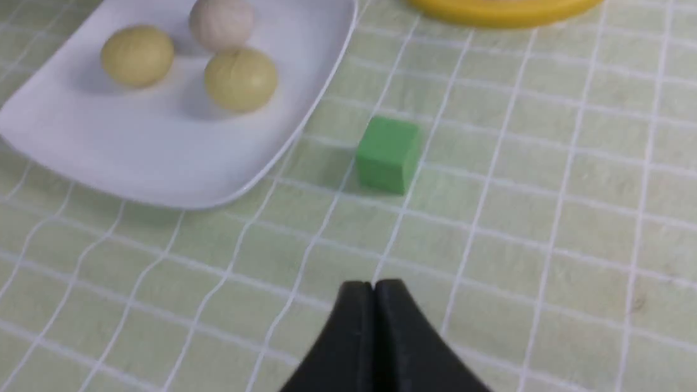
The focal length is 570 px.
- If I flick the plate @ [149, 144] sideways toward whichever left-or-right border of the image is closest, does it go right or left?
- Left.
- For the yellow bun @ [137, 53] to come early in a sideways sweep across the picture, which side should the sweep start on, left or right?
- Left.
